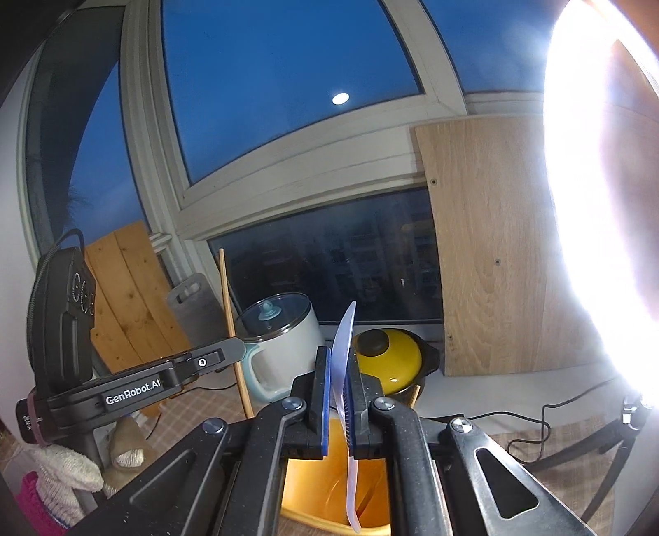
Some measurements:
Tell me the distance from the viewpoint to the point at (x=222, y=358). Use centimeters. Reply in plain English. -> Measured from the camera, the point at (x=222, y=358) is 16.2 cm away.
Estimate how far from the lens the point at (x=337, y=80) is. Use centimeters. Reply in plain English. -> The distance between the lens and the point at (x=337, y=80) is 33.1 cm.
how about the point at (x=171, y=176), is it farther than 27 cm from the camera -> Yes.
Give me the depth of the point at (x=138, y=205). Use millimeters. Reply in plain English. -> The point at (x=138, y=205) has a depth from the camera of 550 mm.
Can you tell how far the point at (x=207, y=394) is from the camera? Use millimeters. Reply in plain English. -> The z-distance from the camera to the point at (x=207, y=394) is 523 mm.
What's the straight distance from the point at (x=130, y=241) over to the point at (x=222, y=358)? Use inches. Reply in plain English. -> The segment joining the point at (x=130, y=241) and the point at (x=222, y=358) has a length of 21.7 in.
